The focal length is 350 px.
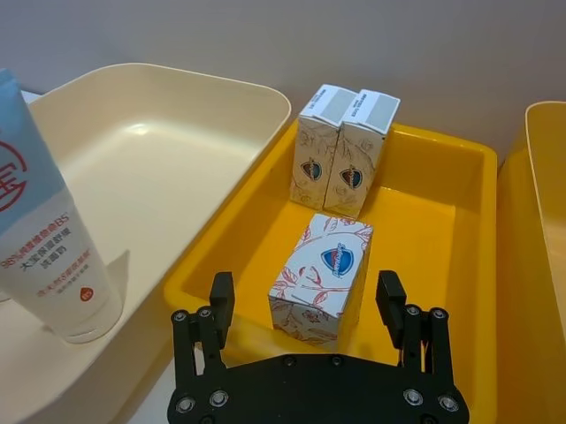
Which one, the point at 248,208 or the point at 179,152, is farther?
the point at 179,152

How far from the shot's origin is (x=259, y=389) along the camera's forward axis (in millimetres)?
112

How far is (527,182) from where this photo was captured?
0.211 meters

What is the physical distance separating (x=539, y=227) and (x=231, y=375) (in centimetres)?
16.8

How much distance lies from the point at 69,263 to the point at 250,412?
0.530 feet

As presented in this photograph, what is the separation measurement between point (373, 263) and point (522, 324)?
139 mm

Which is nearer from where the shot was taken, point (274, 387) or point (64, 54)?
point (274, 387)

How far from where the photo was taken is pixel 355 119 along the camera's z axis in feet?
0.874

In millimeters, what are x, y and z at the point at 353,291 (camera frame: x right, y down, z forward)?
(35, 41, 176)

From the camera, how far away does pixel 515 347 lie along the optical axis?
0.551ft

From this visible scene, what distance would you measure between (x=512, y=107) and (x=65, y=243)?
34.6cm

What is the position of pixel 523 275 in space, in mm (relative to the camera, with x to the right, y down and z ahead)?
(126, 33, 181)

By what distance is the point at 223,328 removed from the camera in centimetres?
14.5

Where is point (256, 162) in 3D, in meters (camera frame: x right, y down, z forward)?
(-0.022, -0.040, 0.276)

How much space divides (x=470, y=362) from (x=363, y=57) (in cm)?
25.2

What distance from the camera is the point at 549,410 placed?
13.1 cm

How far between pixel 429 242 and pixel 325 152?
0.127 m

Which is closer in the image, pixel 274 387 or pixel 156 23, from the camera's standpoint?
pixel 274 387

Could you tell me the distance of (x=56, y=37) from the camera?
0.437m

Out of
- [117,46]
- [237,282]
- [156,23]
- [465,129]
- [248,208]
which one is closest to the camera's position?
[248,208]

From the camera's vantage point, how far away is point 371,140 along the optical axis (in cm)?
26.5

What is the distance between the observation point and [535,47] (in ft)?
0.830

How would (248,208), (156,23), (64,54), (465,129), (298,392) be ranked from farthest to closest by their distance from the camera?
(64,54) → (156,23) → (465,129) → (248,208) → (298,392)
